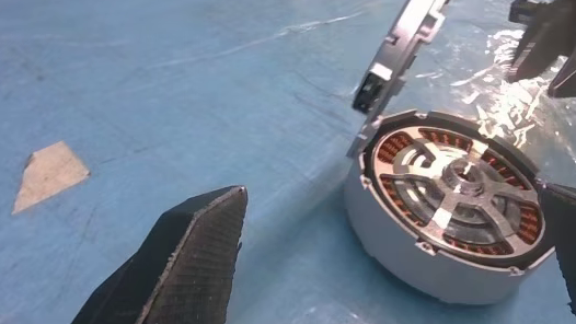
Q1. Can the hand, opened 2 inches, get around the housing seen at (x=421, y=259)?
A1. No

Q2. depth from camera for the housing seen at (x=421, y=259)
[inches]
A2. 5.9 inches

